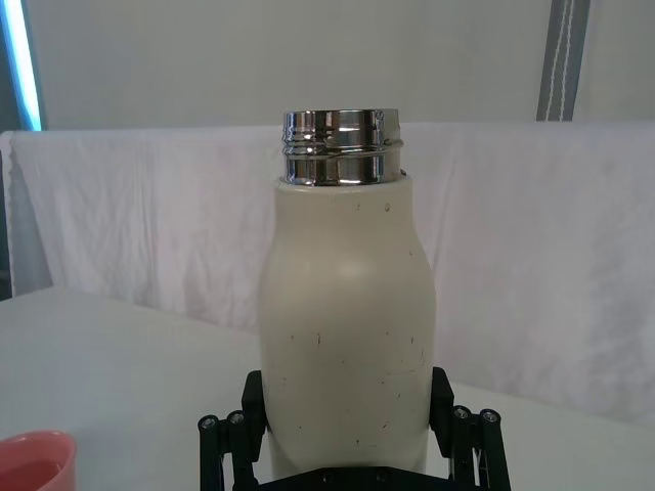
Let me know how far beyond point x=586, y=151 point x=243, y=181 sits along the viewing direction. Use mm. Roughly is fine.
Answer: 206
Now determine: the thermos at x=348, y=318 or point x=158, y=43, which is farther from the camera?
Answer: point x=158, y=43
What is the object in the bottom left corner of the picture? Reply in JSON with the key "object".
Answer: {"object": "pink cup"}
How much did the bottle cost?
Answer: The photo doesn't show what the bottle cost, so I can't tell.
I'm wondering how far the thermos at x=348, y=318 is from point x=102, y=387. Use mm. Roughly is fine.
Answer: 465
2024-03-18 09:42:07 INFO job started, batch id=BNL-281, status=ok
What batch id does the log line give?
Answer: BNL-281
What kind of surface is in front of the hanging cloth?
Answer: It is a plain white surface that looks like a tabletop.
